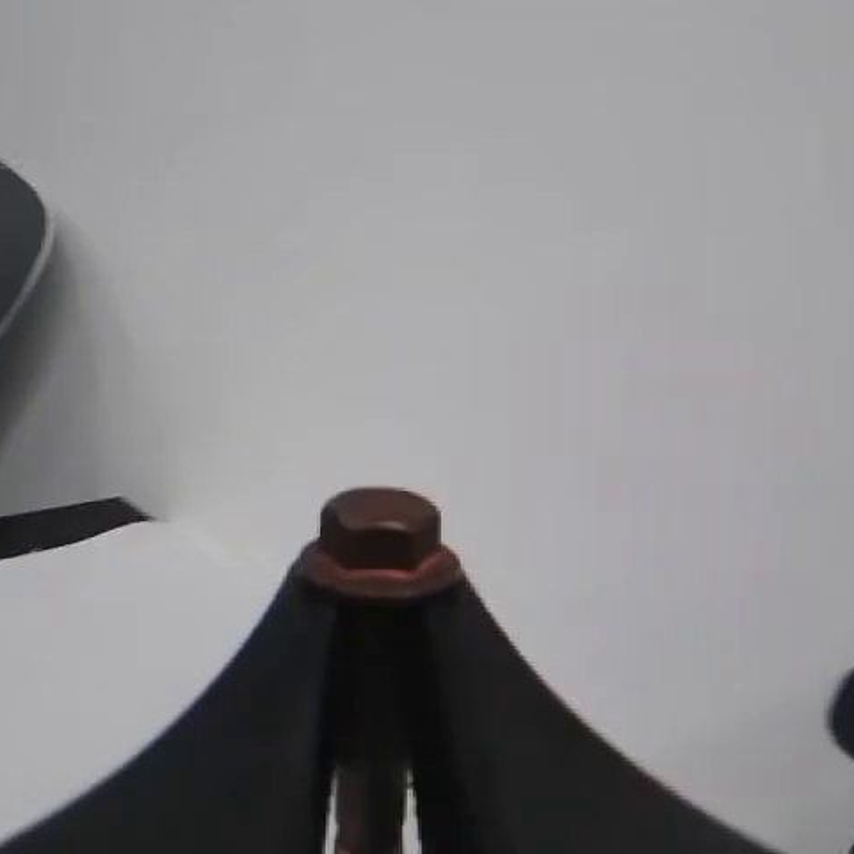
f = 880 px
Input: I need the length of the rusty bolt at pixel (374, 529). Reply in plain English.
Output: Measured along its longest side, the rusty bolt at pixel (374, 529) is about 0.6 in.
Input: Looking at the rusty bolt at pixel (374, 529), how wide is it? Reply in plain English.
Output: The width of the rusty bolt at pixel (374, 529) is 0.4 in.
